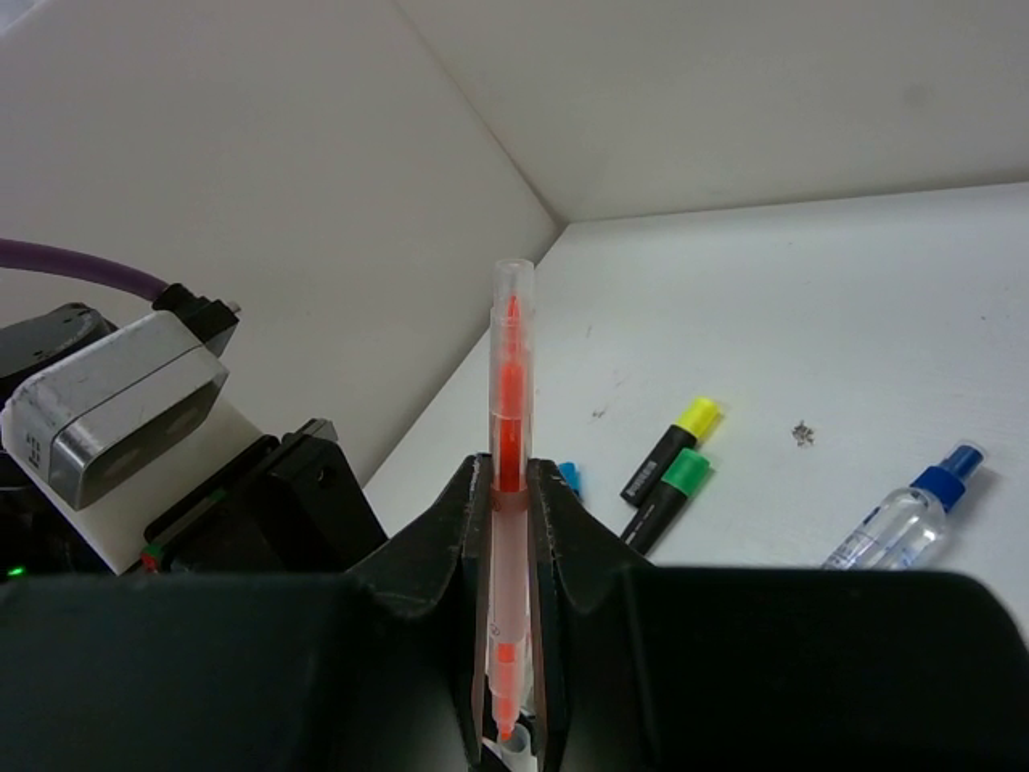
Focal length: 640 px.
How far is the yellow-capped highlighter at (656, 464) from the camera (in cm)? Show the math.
Actual size ≈ 10.6 cm
Endpoints: (624, 499), (714, 403)
Apparent size = √((714 - 624)² + (499 - 403)²) = 132 px
Distance from the camera = focal length × actual size / apparent size = 640 × 10.6 / 132 = 51.4 cm
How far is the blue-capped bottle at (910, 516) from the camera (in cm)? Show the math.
Actual size ≈ 4.1 cm
Endpoints: (888, 494), (941, 548)
Apparent size = √((941 - 888)² + (548 - 494)²) = 76 px
Distance from the camera = focal length × actual size / apparent size = 640 × 4.1 / 76 = 34.5 cm
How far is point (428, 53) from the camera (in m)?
0.783
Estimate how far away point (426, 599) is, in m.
0.069
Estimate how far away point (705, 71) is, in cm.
58.2
